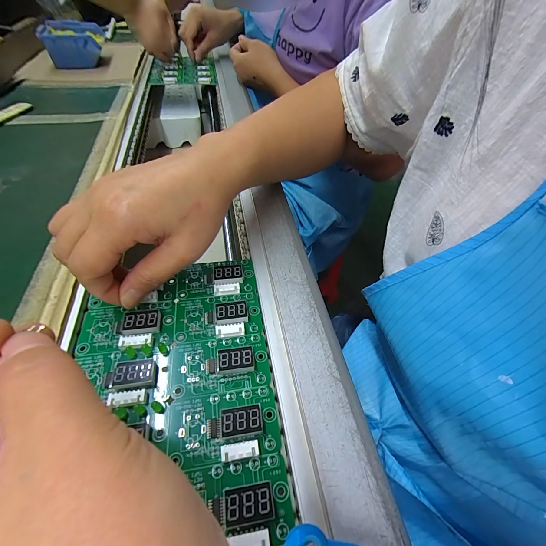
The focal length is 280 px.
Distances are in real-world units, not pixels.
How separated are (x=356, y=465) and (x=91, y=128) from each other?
1.518 ft

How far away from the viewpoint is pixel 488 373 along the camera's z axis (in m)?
0.154

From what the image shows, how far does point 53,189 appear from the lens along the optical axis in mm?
275

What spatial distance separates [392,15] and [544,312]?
9.43 inches

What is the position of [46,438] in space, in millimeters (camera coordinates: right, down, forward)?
(-52, 38, 63)

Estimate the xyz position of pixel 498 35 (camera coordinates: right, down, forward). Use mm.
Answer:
(136, -144, 168)

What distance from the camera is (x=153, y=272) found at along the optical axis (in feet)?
0.608

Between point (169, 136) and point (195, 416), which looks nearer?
point (195, 416)

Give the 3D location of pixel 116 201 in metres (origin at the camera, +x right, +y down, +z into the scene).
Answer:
(-0.088, -0.040, 0.155)

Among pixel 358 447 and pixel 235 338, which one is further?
pixel 235 338

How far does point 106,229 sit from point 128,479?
13.2 centimetres

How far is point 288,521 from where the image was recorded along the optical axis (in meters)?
0.137

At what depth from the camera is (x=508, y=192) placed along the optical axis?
161 mm

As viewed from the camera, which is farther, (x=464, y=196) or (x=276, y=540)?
(x=464, y=196)

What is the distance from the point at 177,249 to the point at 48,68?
0.620 meters

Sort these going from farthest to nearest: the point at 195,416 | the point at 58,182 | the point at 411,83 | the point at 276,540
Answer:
1. the point at 58,182
2. the point at 411,83
3. the point at 195,416
4. the point at 276,540

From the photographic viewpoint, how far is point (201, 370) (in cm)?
18.1

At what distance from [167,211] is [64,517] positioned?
14.0cm

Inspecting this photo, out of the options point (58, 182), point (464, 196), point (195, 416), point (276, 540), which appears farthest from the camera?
point (58, 182)

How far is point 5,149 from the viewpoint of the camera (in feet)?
1.054

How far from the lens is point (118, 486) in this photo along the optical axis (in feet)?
0.197

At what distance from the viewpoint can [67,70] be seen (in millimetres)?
531

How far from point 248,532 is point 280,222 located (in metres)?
0.217
